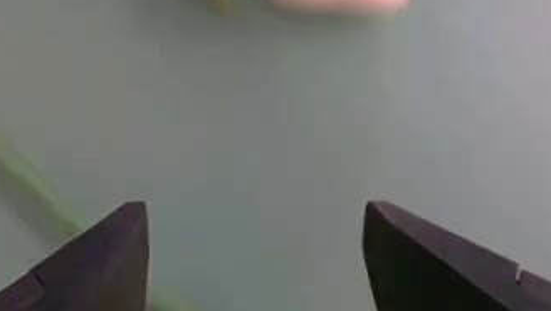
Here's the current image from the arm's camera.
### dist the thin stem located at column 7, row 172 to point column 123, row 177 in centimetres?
3 centimetres

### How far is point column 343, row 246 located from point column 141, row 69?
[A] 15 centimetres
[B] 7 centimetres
[B] 7 centimetres

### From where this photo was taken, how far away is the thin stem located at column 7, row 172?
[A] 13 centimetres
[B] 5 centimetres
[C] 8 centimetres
[A] 13 centimetres

